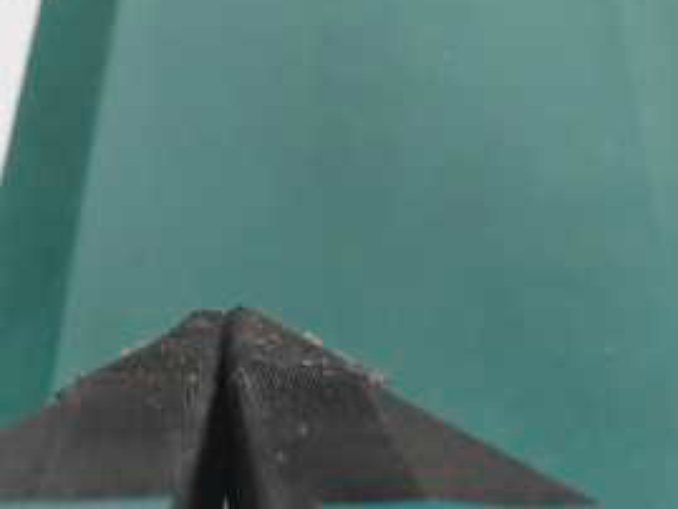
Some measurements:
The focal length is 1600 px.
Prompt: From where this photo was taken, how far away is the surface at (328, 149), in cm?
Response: 34.7 centimeters

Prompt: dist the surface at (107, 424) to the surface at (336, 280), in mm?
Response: 210 millimeters

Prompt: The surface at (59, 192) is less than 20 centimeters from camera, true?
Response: no

